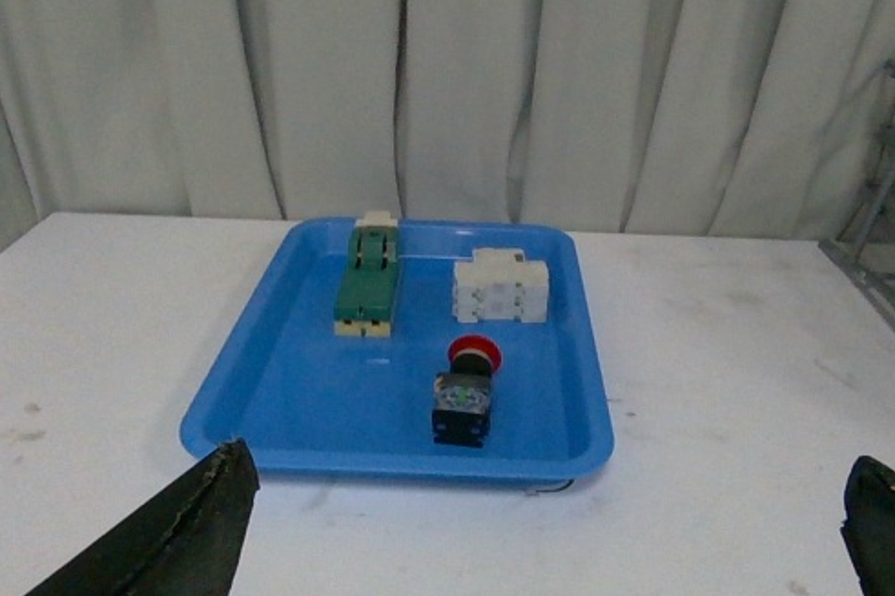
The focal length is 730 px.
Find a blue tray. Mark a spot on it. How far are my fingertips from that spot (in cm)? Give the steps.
Where the fingertips would meet: at (535, 450), depth ≈ 10.2 cm
Blue tray: at (323, 403), depth ≈ 50.4 cm
Ahead = object depth - fingertip depth = 50.4 - 10.2 = 40.2 cm
Right of the fingertips ≈ -11.1 cm
Down from the fingertips ≈ 5.2 cm
Distance = √(ahead² + right² + down²) = √(40.2² + (-11.1)² + 5.2²) = 42.0 cm
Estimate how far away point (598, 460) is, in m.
0.422
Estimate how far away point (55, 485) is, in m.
0.434
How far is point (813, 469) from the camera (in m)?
0.464
